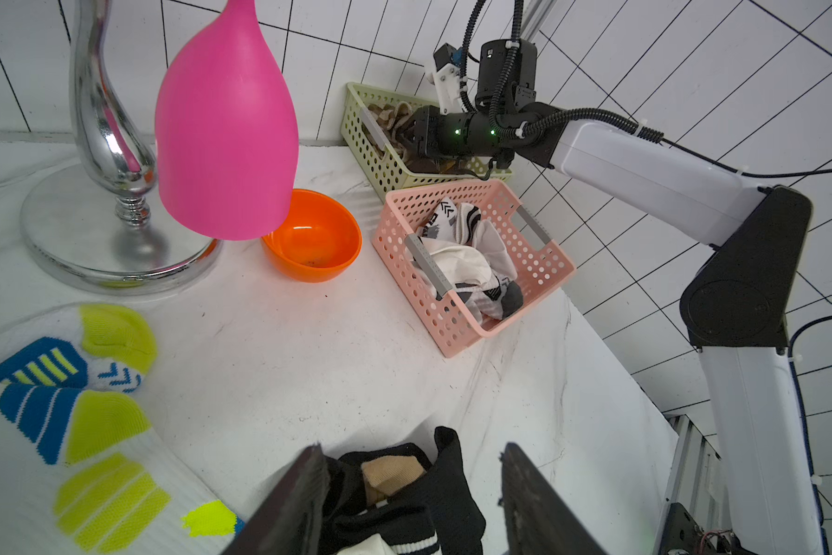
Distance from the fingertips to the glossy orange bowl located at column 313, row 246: 319mm.
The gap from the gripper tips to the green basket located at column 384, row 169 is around 449mm.
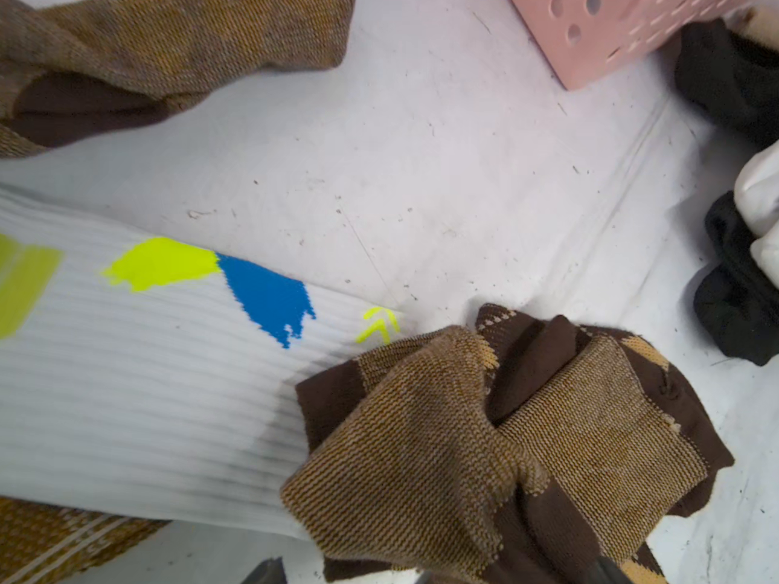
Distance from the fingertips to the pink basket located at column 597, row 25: 214mm.
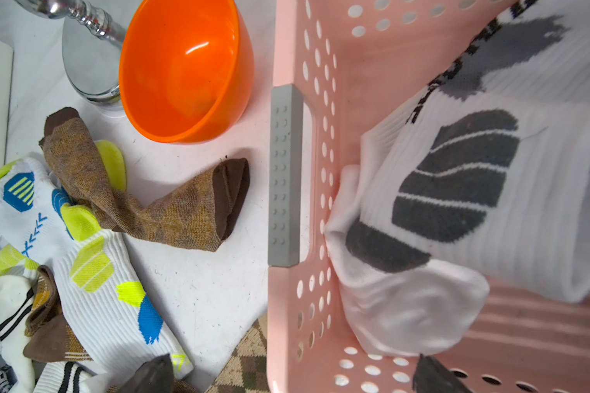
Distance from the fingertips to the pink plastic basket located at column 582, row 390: 152mm.
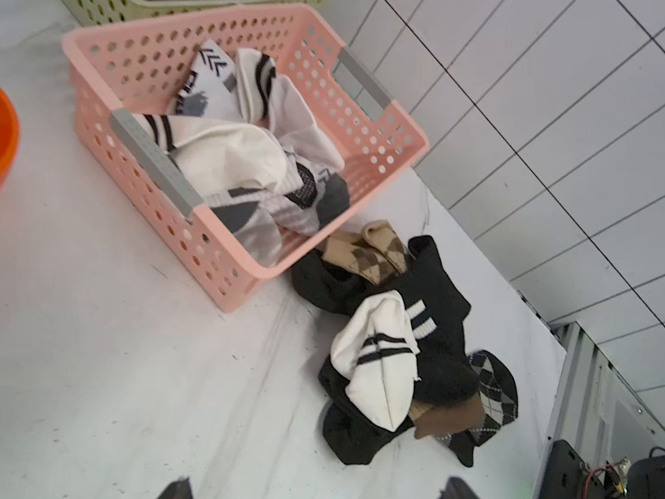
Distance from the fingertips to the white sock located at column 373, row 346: 234mm.
